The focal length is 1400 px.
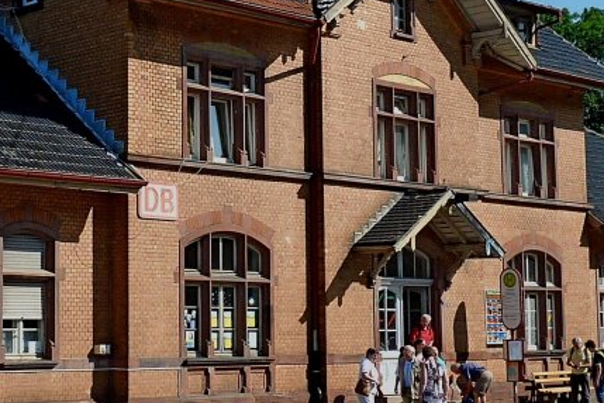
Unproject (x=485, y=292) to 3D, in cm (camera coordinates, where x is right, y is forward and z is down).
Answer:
(392, 3079, 194)

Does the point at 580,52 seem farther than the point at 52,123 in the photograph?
Yes

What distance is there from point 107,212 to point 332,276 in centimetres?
520

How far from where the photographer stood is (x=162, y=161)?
24.0 meters

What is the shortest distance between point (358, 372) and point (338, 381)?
0.70m

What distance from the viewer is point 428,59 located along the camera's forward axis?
29839mm

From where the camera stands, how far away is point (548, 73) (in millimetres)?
32665

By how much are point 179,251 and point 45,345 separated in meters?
2.98

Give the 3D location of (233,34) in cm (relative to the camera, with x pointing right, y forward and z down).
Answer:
(-126, 2552, -306)

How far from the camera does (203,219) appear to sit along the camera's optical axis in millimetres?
24616

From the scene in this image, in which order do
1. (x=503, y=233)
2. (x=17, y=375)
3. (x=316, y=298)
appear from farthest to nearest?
(x=503, y=233) → (x=316, y=298) → (x=17, y=375)

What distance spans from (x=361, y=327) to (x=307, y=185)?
301cm

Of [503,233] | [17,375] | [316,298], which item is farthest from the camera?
[503,233]

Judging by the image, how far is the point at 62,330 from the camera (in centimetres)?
2271

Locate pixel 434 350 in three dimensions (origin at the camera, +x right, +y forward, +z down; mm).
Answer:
(2156, 23465, 2425)

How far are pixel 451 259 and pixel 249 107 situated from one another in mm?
6222

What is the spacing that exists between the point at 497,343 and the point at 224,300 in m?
8.20

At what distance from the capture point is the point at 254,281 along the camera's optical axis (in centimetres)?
2561

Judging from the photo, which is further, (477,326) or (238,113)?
(477,326)

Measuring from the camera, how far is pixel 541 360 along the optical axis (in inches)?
1305

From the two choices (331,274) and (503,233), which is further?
(503,233)

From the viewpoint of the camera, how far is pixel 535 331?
33247 millimetres

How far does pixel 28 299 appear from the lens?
881 inches
